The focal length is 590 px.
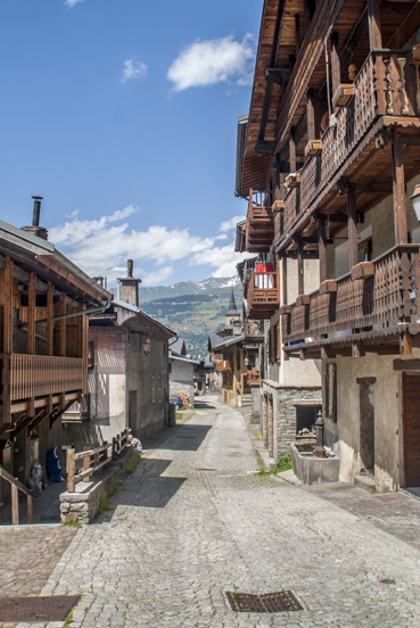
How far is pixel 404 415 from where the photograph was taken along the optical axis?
38.2 feet

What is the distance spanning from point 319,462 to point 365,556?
8.04 metres

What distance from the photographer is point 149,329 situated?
29386mm

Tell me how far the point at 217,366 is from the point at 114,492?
5144cm

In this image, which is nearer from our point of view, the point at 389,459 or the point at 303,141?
the point at 389,459

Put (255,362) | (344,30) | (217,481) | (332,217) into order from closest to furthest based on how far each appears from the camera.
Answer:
(344,30), (332,217), (217,481), (255,362)

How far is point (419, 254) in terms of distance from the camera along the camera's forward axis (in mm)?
7916

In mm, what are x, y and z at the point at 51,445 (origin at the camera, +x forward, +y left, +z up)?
(19689, 5259, -4367)

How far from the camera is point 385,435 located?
12740 mm

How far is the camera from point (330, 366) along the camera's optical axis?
17786 millimetres

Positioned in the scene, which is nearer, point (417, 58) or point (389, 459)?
point (417, 58)

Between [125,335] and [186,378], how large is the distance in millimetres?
32455

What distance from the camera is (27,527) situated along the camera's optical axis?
992 centimetres

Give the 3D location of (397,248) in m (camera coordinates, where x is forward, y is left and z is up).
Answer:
(8.15, -2.60, 0.91)

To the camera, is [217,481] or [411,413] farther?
[217,481]

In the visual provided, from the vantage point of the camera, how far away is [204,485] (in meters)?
16.3

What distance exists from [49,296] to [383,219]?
8.29m

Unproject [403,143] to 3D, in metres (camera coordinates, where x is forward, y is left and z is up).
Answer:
(8.92, -2.94, 2.59)

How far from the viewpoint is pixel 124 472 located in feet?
55.5

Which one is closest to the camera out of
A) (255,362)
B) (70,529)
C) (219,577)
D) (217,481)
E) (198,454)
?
(219,577)

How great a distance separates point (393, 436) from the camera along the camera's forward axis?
40.1ft

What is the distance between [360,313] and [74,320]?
37.1ft

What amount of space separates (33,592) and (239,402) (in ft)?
152
